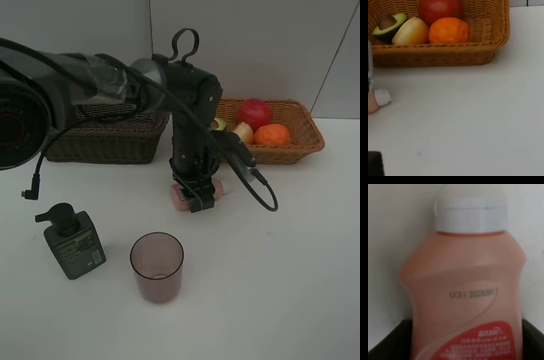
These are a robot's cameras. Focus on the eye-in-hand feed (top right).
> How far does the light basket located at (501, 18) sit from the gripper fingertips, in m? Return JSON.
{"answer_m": 0.443}
